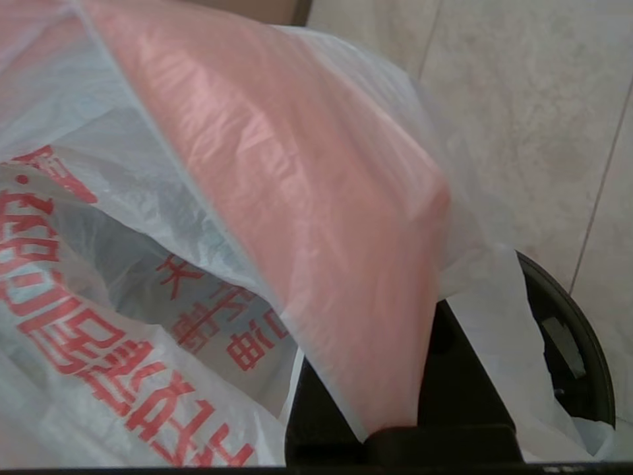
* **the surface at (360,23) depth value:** 803 mm
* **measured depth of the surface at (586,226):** 520 mm
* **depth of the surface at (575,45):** 579 mm
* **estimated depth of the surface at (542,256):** 549 mm
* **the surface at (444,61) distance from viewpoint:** 686 mm
